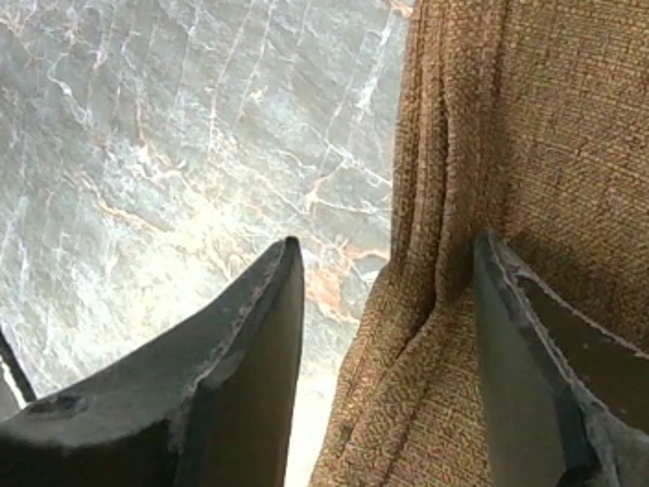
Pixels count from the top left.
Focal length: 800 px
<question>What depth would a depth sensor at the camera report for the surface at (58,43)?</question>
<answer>26.5 cm</answer>
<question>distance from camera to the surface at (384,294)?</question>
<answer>16.4 cm</answer>
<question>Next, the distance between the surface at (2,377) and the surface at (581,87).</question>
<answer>25.1 cm</answer>
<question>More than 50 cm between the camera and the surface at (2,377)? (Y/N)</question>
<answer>N</answer>
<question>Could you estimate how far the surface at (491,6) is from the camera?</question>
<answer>14.4 cm</answer>
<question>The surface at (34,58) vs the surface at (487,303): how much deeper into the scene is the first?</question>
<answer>15.3 cm</answer>
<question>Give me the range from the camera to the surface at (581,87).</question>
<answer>13.8 cm</answer>
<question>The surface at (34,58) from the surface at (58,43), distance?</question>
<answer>1.5 cm</answer>
